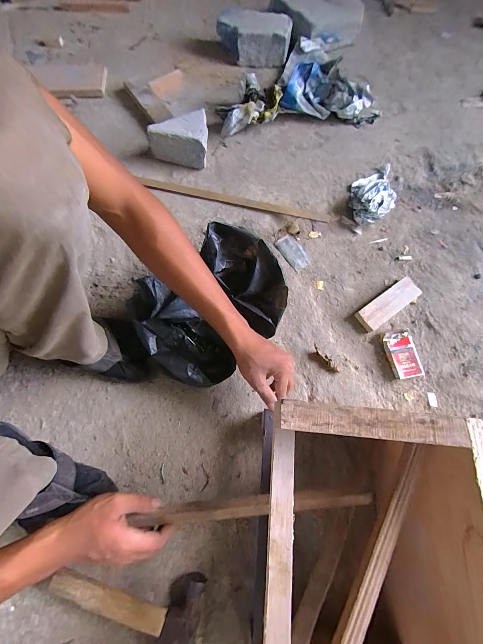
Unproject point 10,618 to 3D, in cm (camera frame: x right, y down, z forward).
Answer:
(-33.4, 42.8, 38.2)

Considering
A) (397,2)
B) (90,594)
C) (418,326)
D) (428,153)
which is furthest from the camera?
(397,2)

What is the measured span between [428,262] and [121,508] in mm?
759

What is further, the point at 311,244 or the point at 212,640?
the point at 311,244

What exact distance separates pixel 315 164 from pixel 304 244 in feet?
0.739

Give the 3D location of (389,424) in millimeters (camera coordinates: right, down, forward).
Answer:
(155, 107, 276)

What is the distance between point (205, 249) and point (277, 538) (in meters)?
0.409

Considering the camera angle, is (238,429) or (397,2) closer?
(238,429)

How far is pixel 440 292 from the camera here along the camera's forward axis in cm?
59.5

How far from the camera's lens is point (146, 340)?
0.446 metres

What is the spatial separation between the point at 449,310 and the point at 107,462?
74.3 centimetres

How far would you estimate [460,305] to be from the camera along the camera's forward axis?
0.581 metres

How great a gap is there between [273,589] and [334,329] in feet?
1.375

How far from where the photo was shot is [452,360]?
541mm

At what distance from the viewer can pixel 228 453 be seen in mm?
467

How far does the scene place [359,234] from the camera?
0.643m

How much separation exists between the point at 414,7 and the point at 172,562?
5.935ft

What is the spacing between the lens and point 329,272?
0.607m

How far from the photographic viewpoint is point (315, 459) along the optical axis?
1.547ft

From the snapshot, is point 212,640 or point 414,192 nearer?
point 212,640

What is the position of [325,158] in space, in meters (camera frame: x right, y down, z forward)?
(0.213, -0.416, 0.672)

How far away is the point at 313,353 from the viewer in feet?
1.736

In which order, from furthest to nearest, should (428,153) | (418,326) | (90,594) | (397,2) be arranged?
(397,2) → (428,153) → (418,326) → (90,594)
